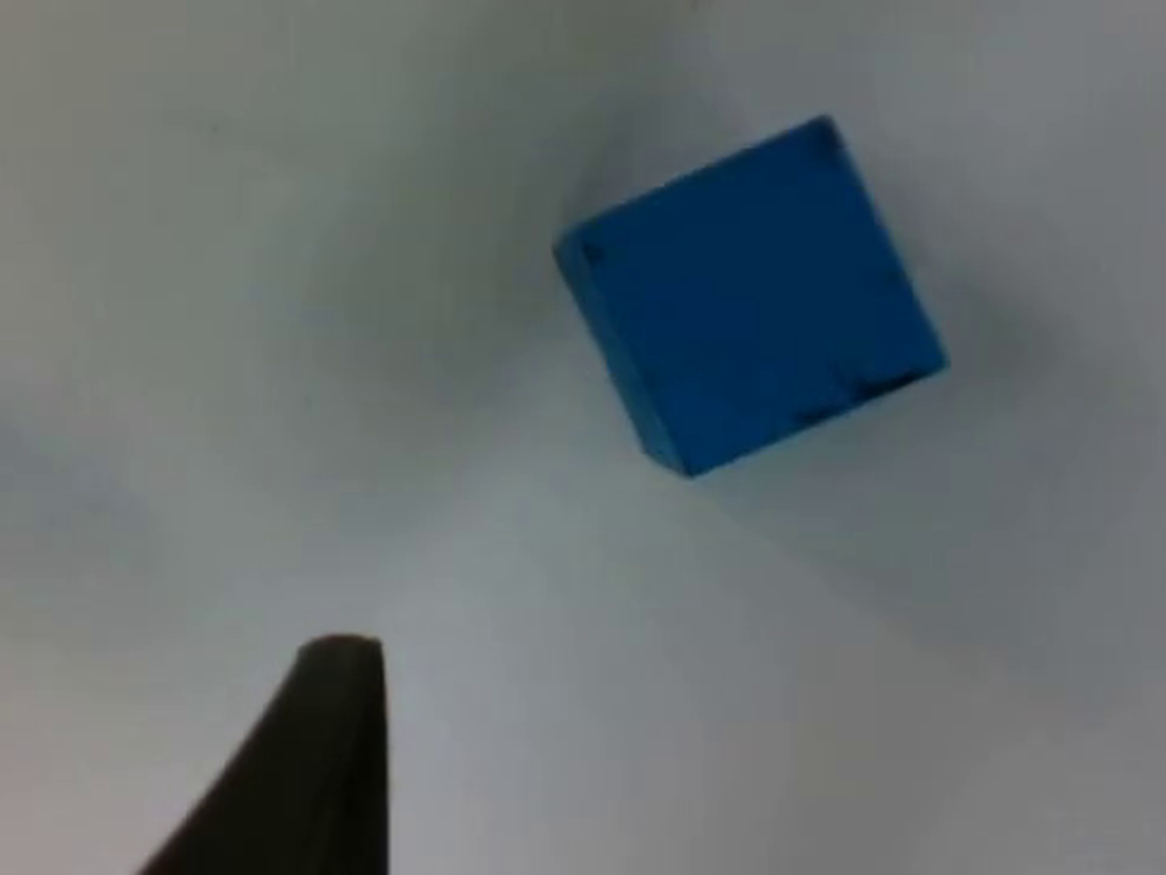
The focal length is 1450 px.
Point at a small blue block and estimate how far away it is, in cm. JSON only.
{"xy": [749, 302], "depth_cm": 24.9}
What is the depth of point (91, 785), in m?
0.293
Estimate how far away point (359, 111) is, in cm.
30.1
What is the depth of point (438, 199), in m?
0.300
